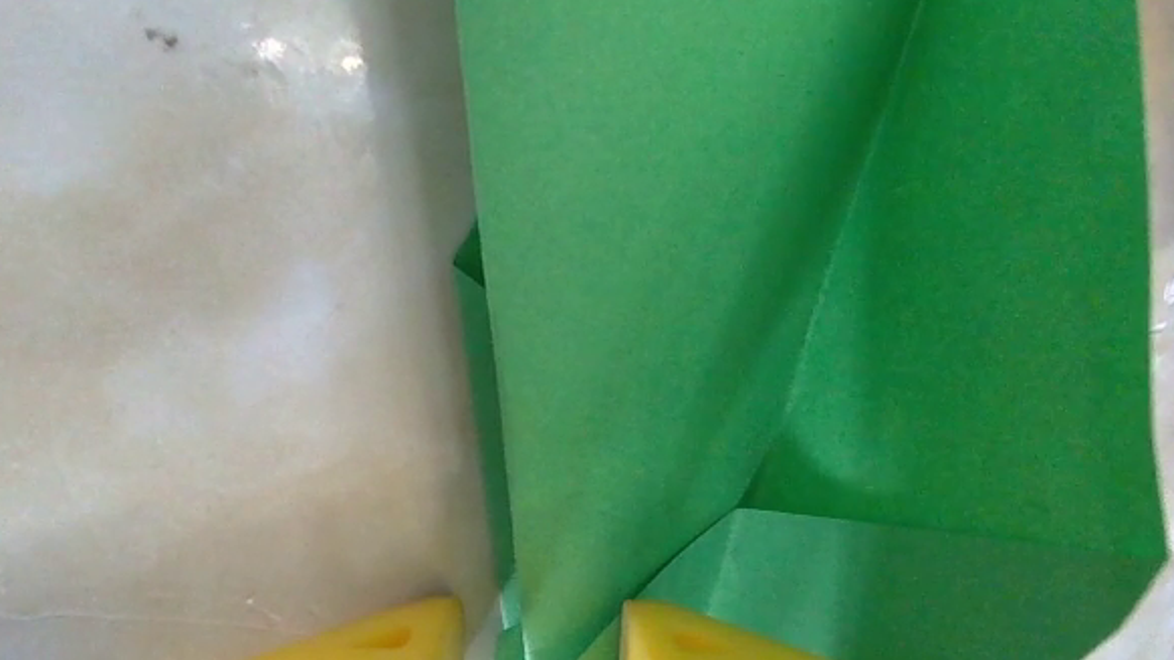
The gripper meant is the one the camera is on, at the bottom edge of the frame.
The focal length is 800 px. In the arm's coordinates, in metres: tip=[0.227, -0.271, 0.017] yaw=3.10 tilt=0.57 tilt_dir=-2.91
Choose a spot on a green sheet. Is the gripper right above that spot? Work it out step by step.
Green sheet: pixel (713, 261)
Where the gripper would land: (544, 637)
Error right in the picture: about 0.019 m
Error up in the picture: about 0.044 m
Picture right, in the arm's axes = (cos(yaw), sin(yaw)) = (cos(3.10), sin(3.10)) = (-0.999, 0.042)
Picture up, in the arm's axes = (-sin(yaw), cos(yaw)) = (-0.042, -0.999)
Move = error right * picture right + error up * picture up = 0.019 * (-0.999, 0.042) + 0.044 * (-0.042, -0.999) = (-0.021, -0.043) m
New position = tip + move = (0.227, -0.271) + (-0.021, -0.043) = (0.206, -0.314) m
Distance to move = sqrt((-0.021)^2 + (-0.043)^2) = 0.048 m
Lined up (within 0.02 m)? 0.048 >= 0.02, so no
